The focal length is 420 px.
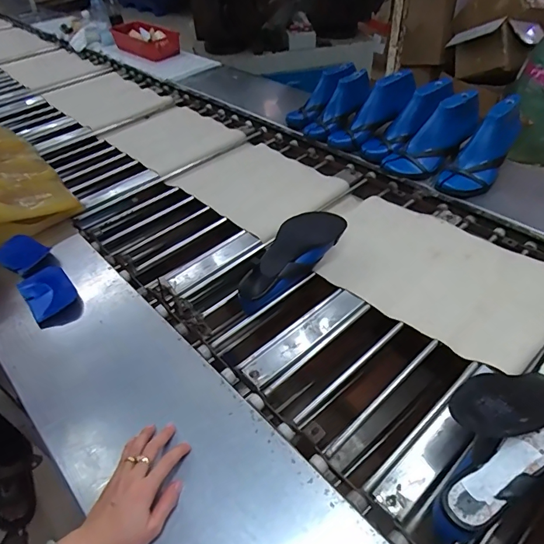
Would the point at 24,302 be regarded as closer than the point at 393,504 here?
No

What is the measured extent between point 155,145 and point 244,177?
377 mm

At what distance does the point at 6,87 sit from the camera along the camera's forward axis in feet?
5.576

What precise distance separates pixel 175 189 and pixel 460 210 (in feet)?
2.246

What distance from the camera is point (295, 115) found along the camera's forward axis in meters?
1.220

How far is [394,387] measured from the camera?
2.142 feet

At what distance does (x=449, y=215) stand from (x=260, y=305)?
1.574 ft

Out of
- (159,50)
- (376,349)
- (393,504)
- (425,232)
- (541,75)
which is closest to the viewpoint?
(393,504)

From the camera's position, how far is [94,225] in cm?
96.5

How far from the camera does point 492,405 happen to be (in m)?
0.533

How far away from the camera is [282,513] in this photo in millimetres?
497

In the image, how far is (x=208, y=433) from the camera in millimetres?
572

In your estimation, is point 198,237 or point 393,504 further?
point 198,237

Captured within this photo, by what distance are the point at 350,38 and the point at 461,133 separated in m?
1.494

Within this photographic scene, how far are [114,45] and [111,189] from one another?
4.522ft

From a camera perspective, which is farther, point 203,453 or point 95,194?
point 95,194

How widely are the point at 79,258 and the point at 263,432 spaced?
1.750 feet

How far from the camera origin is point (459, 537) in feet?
1.552

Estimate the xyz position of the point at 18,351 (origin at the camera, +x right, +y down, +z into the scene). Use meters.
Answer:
(-0.422, 0.132, 0.692)

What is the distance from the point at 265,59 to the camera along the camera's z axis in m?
1.990

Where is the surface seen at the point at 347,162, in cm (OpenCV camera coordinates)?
(20.3, -29.6, 112.5)

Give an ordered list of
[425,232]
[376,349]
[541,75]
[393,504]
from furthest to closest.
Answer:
[541,75]
[425,232]
[376,349]
[393,504]

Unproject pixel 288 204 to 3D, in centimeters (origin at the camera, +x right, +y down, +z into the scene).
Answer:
(3.9, -16.3, 100.6)
